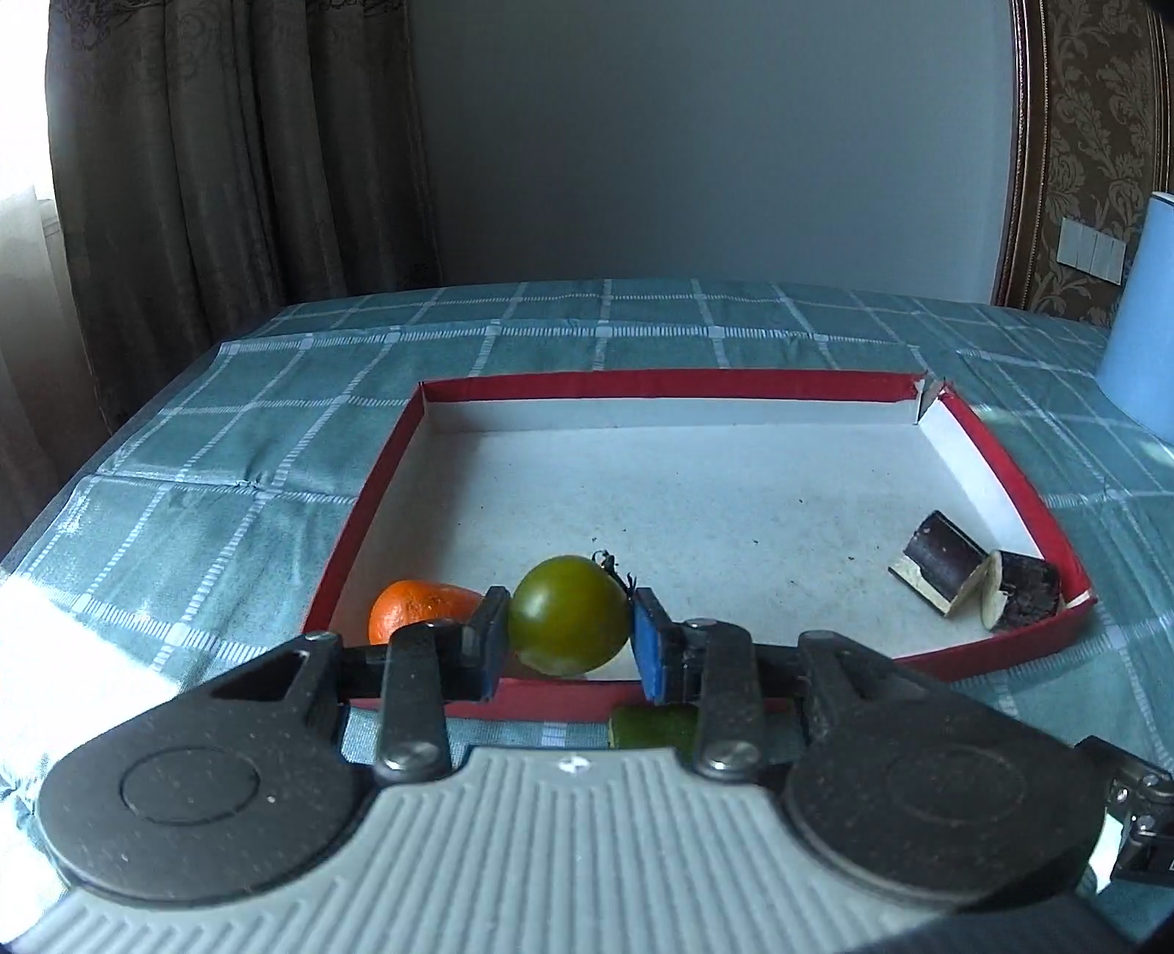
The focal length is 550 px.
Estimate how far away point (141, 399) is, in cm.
64.3
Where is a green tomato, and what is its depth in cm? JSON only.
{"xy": [569, 610], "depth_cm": 12.1}
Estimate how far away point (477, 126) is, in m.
1.030
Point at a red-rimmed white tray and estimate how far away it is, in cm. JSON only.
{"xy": [764, 498], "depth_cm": 26.3}
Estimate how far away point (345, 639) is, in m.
0.186
